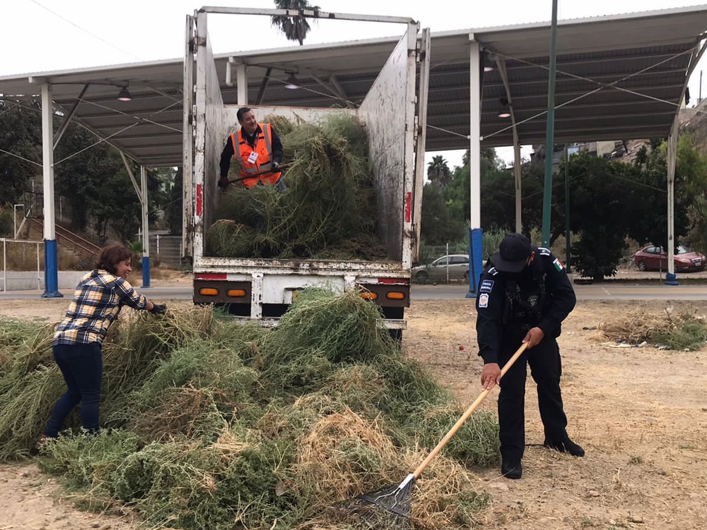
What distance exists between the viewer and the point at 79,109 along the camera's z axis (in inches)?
701

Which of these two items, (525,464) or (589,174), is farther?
(589,174)

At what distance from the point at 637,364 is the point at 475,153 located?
24.8 ft

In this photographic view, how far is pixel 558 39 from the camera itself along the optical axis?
45.8 ft

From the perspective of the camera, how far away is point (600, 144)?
6467cm

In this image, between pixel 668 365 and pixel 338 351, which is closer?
pixel 338 351

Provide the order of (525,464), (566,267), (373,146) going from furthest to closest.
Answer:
1. (566,267)
2. (373,146)
3. (525,464)

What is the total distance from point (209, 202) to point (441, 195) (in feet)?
106

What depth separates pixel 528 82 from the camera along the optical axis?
56.6 feet

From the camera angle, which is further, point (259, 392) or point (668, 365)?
point (668, 365)

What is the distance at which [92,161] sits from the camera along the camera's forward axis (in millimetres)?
35881

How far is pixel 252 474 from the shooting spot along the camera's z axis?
313cm

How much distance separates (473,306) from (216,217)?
835cm

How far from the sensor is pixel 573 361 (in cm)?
789

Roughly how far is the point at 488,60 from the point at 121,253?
43.7 feet

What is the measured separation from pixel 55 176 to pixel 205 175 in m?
32.6

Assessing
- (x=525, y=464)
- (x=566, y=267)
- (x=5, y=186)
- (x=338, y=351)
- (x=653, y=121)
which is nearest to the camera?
(x=525, y=464)

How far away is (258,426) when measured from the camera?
3.71 metres

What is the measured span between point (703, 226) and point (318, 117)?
2087 centimetres

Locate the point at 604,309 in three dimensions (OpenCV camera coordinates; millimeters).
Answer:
(5185, 927, 13161)

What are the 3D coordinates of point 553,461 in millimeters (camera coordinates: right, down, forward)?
(1275, 1254, 4014)

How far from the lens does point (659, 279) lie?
25777mm

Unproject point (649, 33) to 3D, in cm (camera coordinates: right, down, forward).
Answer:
(623, -488, 1374)
